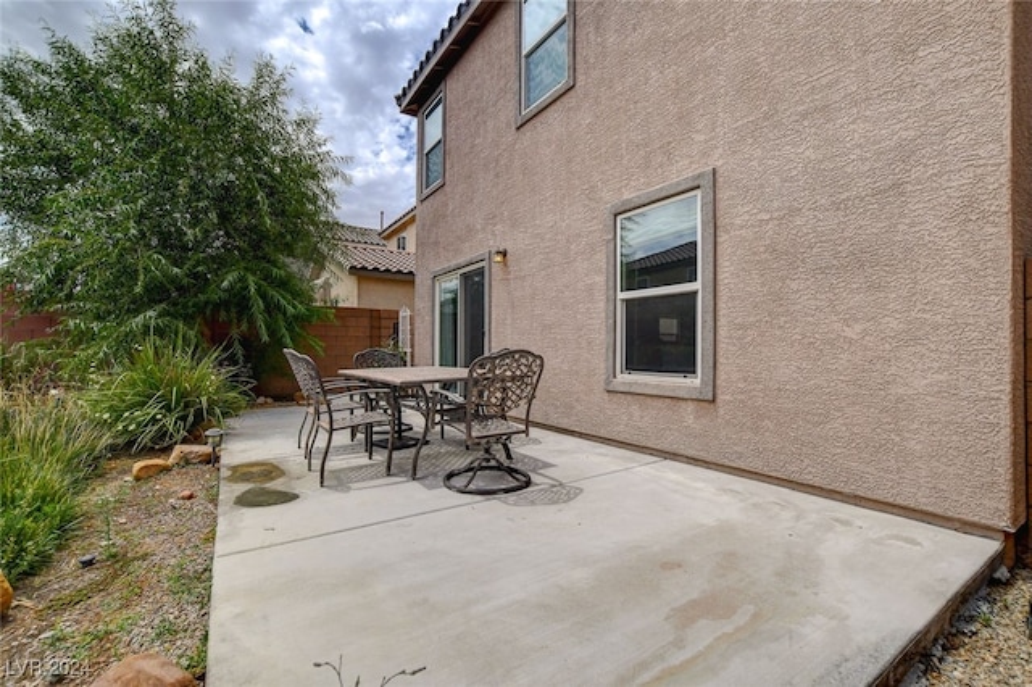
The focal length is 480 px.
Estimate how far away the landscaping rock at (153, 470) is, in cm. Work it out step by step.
Edges: (131, 475), (171, 464)
True span ~ 34.7 cm
Span in the image = sqrt((171 - 131)**2 + (475 - 464)**2) = 41 px
Depth = focal length * true span / span in the image = 480 * 34.7 / 41 = 406.2 cm
